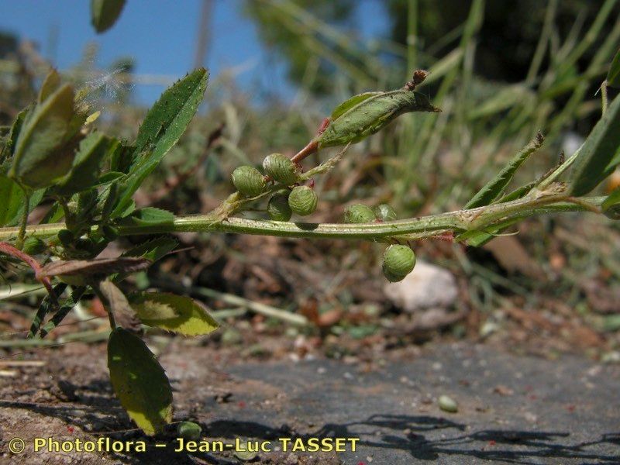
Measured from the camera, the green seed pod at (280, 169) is 94 millimeters away.
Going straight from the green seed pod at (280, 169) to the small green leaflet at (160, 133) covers 16 millimeters.
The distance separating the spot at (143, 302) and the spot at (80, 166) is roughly 15 millimeters.
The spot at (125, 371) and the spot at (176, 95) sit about 29 millimeters from each other.
